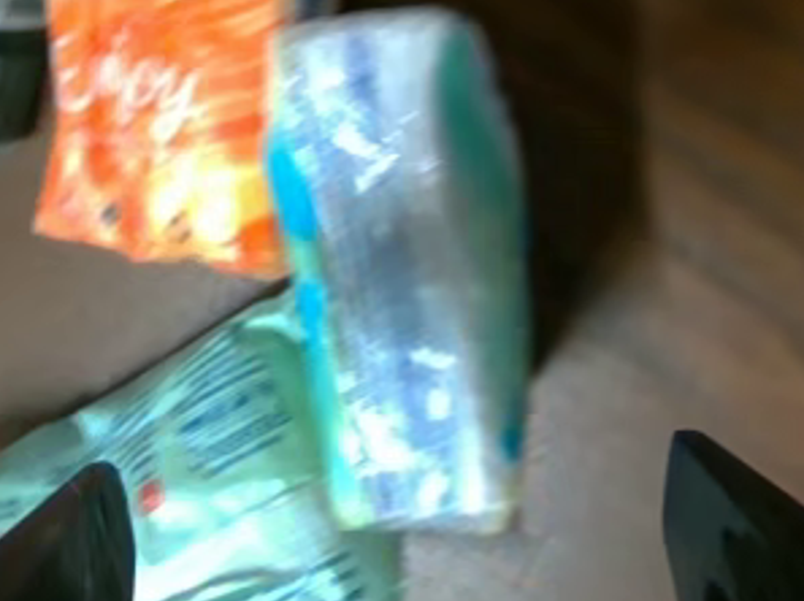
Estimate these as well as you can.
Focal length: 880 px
The estimate for the length of the teal packet at (x=396, y=185) is 78 mm.
The breadth of the teal packet at (x=396, y=185) is about 35 mm.
distance from the teal packet at (x=396, y=185) to the green packet at (x=263, y=586) is roughly 78 mm
